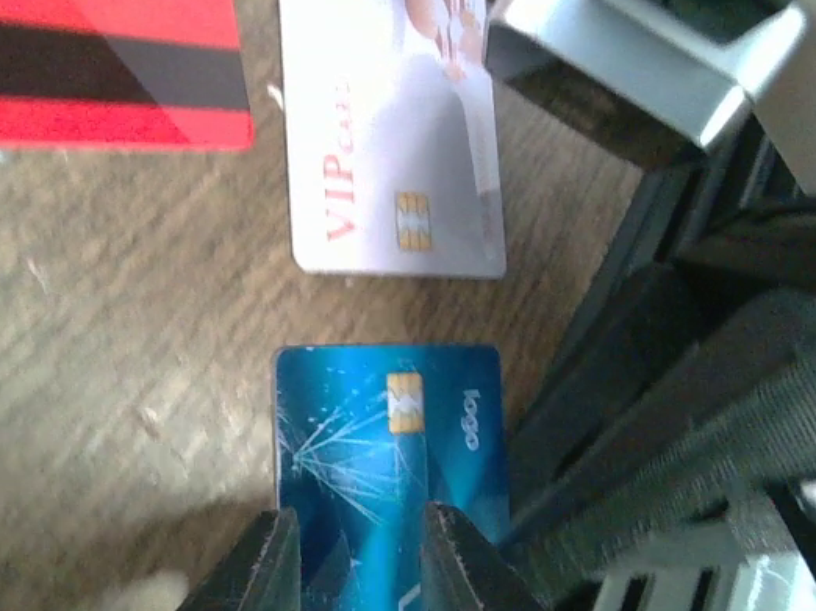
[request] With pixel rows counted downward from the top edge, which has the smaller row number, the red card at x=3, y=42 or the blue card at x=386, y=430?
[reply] the red card
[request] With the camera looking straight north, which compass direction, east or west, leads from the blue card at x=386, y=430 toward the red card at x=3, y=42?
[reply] west
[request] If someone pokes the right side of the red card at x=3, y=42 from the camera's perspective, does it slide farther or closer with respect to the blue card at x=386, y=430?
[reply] farther
